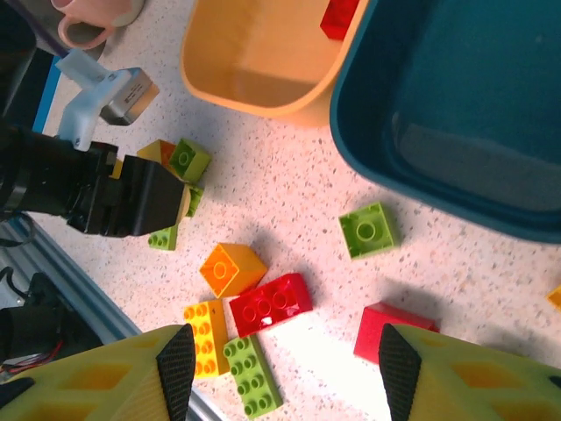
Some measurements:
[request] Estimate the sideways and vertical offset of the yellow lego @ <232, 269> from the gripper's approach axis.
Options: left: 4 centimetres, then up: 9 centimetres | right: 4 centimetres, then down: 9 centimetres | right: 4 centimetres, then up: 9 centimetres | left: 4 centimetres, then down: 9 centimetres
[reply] left: 4 centimetres, then down: 9 centimetres
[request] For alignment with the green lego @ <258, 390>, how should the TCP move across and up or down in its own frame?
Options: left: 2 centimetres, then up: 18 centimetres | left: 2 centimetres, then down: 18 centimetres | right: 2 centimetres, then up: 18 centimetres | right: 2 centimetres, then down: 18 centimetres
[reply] left: 2 centimetres, then down: 18 centimetres
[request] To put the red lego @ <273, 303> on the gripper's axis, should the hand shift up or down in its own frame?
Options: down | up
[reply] down
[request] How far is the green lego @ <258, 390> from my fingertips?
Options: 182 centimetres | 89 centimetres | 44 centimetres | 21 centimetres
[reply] 21 centimetres
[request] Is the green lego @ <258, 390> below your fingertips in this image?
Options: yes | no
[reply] yes
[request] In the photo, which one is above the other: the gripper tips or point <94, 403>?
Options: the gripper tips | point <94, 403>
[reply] the gripper tips
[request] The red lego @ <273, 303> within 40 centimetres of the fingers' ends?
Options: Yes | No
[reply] Yes
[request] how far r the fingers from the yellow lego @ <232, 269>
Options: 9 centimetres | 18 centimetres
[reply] 18 centimetres
